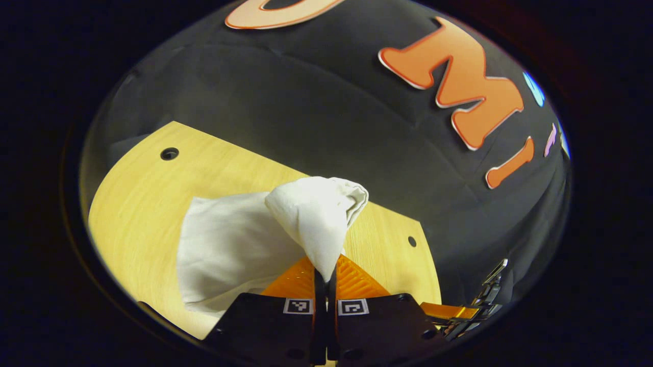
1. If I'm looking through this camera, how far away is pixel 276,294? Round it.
Close to 7 cm.
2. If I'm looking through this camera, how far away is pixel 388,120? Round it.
Close to 33 cm.
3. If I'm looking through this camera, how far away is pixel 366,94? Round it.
Close to 28 cm.
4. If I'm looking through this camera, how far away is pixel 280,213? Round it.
Close to 12 cm.
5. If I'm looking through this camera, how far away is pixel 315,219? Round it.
Close to 11 cm.
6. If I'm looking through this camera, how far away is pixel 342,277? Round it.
Close to 10 cm.
